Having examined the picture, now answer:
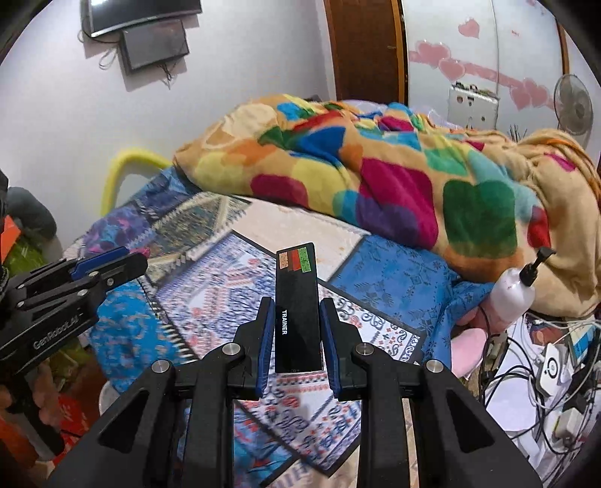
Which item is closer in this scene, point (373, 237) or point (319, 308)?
point (319, 308)

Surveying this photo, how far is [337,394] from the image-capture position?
0.214 ft

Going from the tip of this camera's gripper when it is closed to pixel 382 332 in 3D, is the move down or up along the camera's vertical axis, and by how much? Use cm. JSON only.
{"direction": "down", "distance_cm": 5.3}

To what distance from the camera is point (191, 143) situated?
2.278ft

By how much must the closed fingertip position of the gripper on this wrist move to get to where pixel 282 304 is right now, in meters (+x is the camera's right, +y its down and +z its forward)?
(-0.007, -0.006, -0.005)

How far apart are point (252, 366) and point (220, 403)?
0.068 feet

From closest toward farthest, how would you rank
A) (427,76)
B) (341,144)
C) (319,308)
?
(319,308)
(341,144)
(427,76)

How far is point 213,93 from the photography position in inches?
48.93

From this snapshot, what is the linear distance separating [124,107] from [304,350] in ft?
4.592

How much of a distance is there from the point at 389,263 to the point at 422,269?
46mm

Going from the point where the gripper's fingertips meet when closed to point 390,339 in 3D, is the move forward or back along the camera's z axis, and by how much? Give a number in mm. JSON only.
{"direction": "forward", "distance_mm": 88}

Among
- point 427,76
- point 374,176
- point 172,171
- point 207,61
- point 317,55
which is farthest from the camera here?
point 317,55

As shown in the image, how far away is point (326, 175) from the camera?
0.423 m

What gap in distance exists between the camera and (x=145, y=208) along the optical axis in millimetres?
518

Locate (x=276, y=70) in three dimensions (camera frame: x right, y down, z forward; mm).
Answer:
(-149, -1562, 1586)

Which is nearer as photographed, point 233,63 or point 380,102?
point 233,63

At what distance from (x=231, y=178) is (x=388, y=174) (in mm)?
342

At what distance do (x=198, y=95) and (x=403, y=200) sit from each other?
4.780 feet

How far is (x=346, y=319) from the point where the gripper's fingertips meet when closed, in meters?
0.134

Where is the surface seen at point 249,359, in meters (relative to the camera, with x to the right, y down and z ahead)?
(-0.016, 0.040, 0.076)

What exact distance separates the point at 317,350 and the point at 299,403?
0.128 meters

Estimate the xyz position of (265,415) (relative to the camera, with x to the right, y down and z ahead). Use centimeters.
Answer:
(-2.7, 16.1, 18.1)

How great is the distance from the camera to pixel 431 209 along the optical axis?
1.063 feet

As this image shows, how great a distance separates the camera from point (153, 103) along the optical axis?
946 millimetres

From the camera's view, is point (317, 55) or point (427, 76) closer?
point (427, 76)

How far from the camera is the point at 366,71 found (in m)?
1.893

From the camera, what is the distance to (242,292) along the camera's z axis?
29.1 cm
